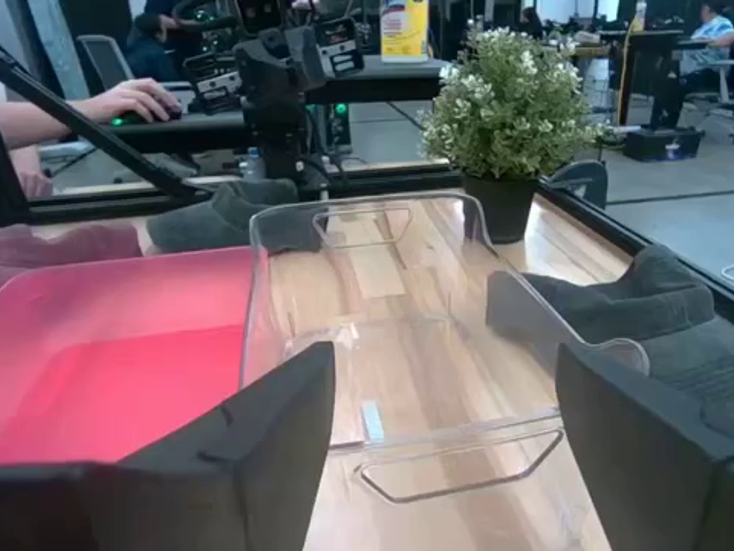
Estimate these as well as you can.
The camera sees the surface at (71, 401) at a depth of 368 mm.
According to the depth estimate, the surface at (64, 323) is 420 mm from the camera.
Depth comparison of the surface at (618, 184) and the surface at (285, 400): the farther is the surface at (618, 184).
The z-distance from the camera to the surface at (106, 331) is 430 mm.
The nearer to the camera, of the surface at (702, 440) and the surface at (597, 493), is the surface at (702, 440).
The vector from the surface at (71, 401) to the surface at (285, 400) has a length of 361 mm.
